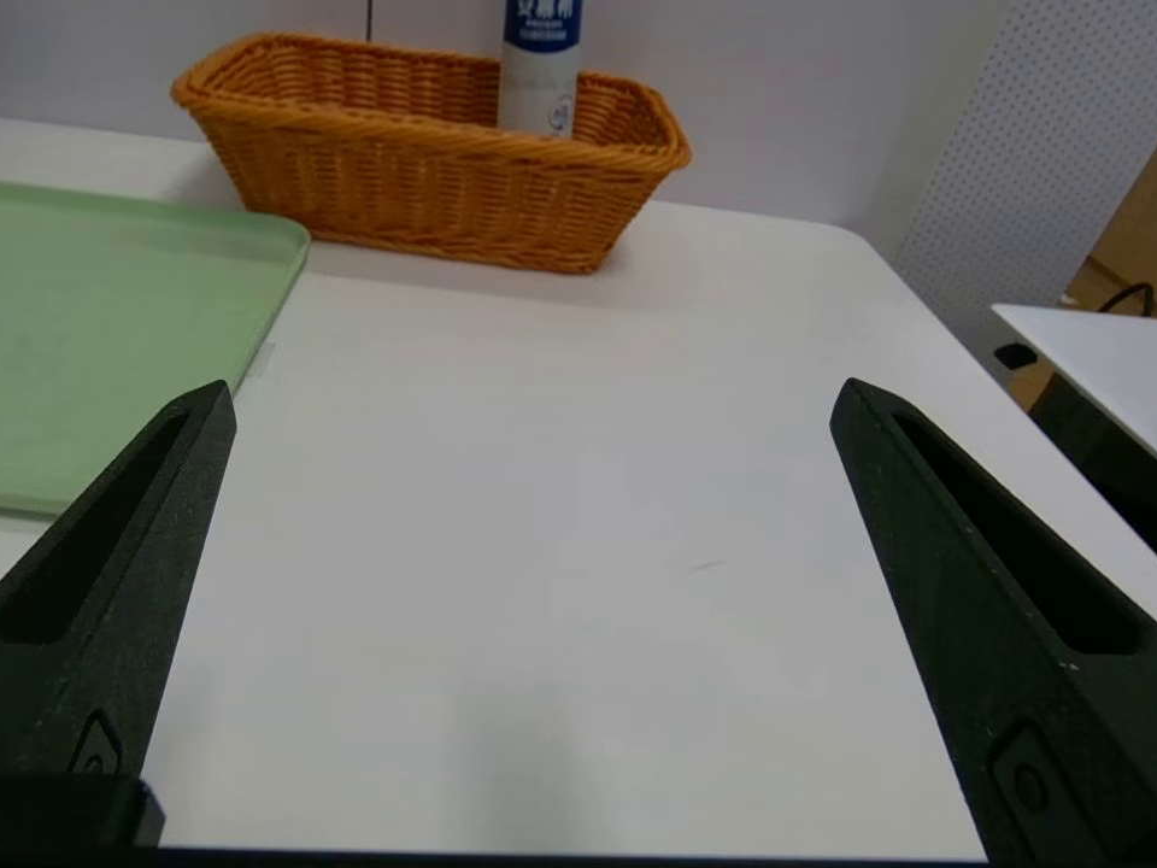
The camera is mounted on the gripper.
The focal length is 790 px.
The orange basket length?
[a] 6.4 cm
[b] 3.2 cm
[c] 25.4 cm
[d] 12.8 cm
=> c
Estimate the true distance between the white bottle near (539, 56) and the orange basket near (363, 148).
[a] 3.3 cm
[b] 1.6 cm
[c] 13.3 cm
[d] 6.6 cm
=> c
